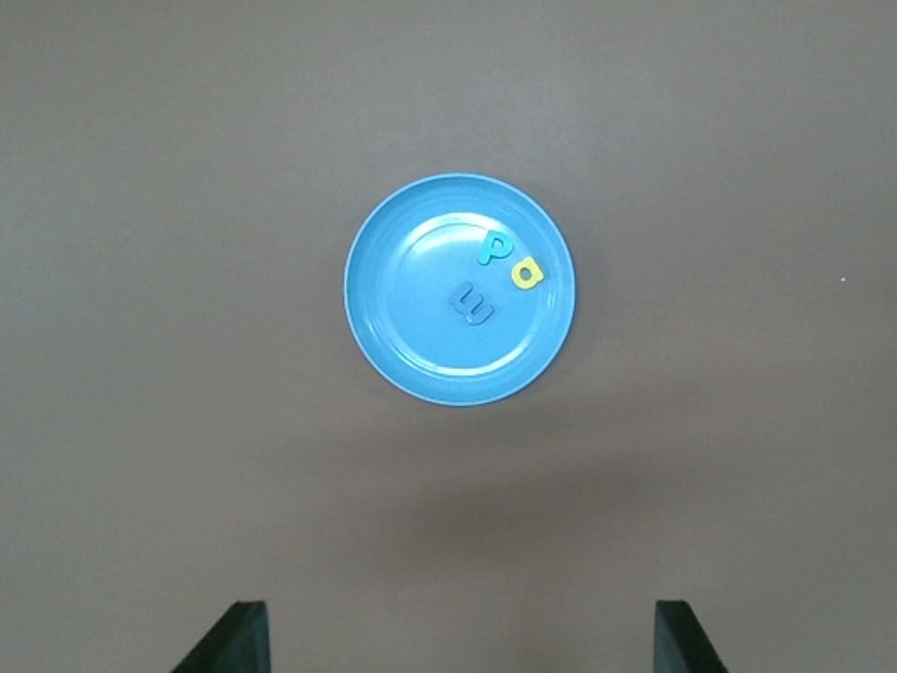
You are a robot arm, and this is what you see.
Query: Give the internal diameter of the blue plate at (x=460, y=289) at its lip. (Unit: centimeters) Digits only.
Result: 19
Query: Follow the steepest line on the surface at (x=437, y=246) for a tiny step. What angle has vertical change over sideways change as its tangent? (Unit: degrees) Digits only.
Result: 1
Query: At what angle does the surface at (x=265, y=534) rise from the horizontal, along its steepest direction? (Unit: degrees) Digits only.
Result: 0
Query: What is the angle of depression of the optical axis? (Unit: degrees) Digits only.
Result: 81
